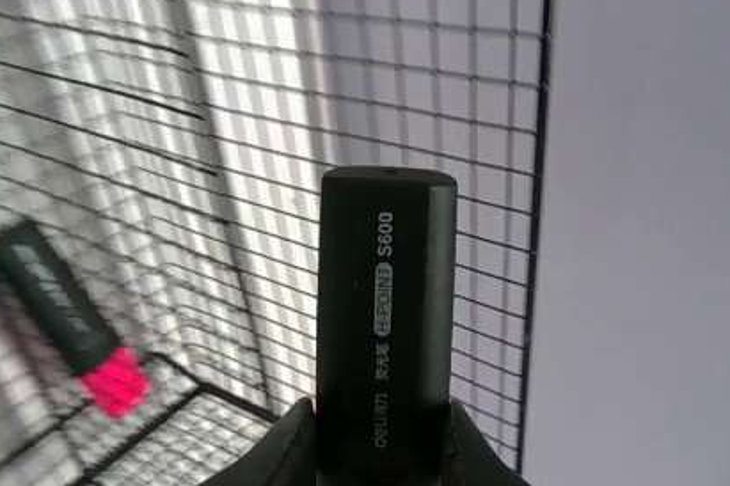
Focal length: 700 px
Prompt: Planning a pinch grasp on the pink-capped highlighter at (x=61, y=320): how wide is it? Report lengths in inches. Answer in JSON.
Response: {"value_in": 0.9}

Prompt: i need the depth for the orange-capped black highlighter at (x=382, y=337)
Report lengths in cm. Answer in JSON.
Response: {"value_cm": 12.9}

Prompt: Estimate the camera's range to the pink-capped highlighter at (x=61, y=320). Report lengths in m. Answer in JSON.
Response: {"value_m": 0.292}

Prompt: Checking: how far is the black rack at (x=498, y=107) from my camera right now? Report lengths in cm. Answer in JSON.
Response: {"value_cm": 40.1}

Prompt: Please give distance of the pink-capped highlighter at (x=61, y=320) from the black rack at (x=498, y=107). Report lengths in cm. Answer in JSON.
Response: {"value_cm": 25.8}

